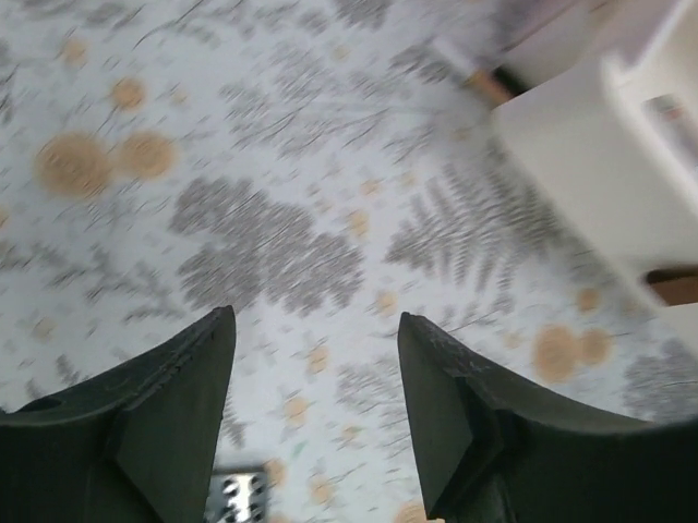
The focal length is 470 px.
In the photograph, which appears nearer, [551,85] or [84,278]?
[551,85]

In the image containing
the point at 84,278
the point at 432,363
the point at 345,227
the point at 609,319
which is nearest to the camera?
the point at 432,363

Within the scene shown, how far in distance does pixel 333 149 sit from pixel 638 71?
176 millimetres

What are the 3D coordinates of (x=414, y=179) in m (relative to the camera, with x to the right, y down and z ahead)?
(0.047, -0.060, 0.344)

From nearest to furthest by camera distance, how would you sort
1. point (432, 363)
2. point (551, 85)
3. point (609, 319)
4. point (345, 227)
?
1. point (432, 363)
2. point (551, 85)
3. point (345, 227)
4. point (609, 319)

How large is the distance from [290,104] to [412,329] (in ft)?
0.753

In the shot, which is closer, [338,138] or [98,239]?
[98,239]

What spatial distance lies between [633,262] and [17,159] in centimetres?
36.1

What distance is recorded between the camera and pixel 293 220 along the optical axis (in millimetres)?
309

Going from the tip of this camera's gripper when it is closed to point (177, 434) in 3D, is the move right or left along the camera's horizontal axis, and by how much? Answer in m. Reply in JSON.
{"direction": "left", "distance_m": 0.025}

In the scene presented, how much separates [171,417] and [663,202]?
248 millimetres

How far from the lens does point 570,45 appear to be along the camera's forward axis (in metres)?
0.322

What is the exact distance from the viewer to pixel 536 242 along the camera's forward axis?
0.380m

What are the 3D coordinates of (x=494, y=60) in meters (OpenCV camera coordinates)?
(0.114, -0.159, 0.378)

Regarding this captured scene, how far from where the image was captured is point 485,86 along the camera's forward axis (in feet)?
1.196

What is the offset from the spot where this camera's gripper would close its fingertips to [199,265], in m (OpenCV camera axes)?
(-0.082, -0.018, 0.137)

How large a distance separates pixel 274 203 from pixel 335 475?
0.185 metres

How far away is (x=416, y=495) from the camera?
328mm

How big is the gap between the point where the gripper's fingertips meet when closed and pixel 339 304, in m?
0.169

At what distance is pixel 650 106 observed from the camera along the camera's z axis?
1.006 ft

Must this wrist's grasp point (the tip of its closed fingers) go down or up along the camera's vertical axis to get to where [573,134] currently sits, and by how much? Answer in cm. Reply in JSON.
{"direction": "up", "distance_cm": 8.3}

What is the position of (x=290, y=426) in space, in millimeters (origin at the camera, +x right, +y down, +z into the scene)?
(-38, 107, 300)

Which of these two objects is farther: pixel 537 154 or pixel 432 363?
pixel 537 154

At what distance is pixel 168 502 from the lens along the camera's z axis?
0.291ft

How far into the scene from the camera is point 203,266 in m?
0.286

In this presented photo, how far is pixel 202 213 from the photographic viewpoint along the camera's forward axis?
0.288 metres

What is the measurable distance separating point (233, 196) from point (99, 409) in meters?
0.237
